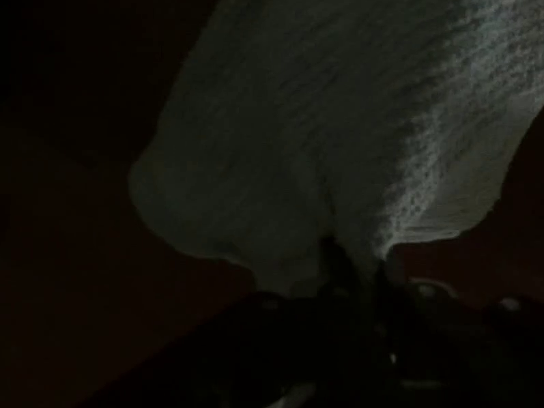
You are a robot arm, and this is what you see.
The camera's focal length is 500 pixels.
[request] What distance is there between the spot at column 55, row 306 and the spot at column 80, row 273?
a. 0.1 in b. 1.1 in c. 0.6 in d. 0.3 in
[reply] b
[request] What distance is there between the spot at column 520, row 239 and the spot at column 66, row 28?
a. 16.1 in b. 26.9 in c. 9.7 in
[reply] c
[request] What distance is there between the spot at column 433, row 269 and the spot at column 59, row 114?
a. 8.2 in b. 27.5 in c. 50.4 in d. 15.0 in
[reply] a
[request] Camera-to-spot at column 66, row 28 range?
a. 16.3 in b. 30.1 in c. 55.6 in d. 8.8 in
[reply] d
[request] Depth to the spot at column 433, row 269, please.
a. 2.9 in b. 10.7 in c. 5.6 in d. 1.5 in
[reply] b
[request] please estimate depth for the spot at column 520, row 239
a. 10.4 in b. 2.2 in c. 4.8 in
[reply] a
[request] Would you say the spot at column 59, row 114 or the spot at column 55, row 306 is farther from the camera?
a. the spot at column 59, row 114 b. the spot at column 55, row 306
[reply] b
